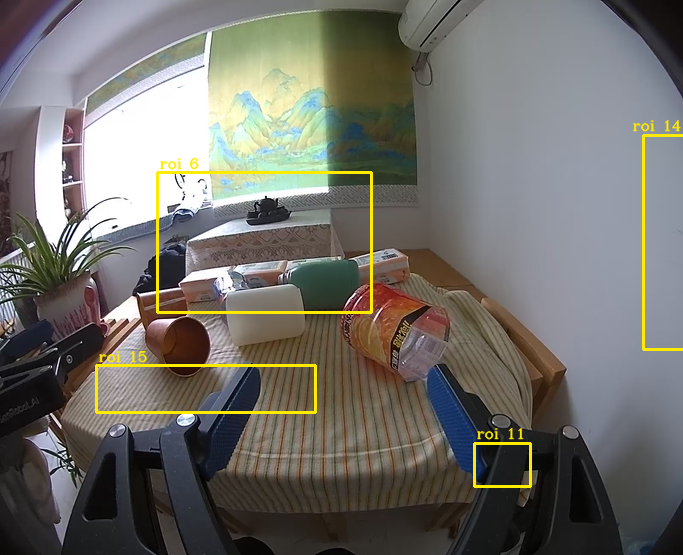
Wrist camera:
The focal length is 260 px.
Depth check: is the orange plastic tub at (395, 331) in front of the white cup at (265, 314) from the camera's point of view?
Yes.
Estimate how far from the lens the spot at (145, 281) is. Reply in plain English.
That's 133 cm.
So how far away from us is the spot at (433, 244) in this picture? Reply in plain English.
179 cm, roughly.
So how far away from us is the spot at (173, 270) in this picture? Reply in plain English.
Roughly 127 cm.
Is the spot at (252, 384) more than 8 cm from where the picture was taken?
Yes.
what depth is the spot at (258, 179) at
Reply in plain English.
163 cm or so.
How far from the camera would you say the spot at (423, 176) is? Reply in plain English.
Approximately 167 cm.
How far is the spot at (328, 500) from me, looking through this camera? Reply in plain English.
18 cm from the camera.
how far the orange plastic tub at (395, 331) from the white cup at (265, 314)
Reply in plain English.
My estimate is 17 cm.
